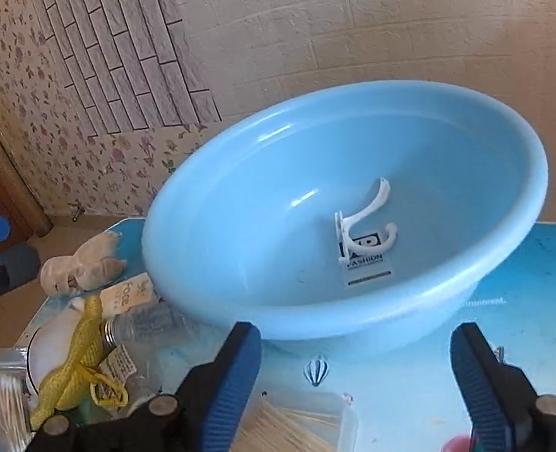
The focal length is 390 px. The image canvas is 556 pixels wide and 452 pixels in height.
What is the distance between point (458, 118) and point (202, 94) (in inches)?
31.16

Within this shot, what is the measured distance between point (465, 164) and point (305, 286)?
15.0 cm

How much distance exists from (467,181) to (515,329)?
0.376 ft

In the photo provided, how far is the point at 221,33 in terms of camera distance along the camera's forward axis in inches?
30.92

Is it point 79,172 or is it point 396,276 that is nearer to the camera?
point 396,276

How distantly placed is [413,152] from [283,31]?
54.5 centimetres

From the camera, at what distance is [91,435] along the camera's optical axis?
0.244 ft

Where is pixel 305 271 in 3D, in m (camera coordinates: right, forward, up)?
(0.021, 0.295, -0.035)

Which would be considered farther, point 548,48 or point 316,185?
point 548,48

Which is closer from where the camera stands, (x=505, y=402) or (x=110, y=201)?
(x=505, y=402)

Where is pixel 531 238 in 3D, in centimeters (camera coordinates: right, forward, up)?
(18.8, 24.5, -0.9)

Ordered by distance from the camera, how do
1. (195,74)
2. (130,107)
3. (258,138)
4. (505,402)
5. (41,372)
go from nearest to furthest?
(505,402) < (41,372) < (258,138) < (195,74) < (130,107)

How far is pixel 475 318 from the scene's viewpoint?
0.708ft

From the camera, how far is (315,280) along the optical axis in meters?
0.285

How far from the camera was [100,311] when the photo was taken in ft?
0.891

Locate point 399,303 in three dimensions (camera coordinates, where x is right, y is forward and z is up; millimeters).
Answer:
(44, 134, -28)

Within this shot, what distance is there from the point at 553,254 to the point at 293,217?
21.5 cm

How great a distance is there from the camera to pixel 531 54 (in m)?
0.522

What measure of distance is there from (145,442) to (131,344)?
200 millimetres

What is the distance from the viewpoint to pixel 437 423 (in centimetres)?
17.5

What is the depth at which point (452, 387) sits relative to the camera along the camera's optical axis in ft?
0.617

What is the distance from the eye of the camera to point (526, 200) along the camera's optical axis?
5.85 inches

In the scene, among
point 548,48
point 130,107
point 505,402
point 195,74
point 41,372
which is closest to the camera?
point 505,402
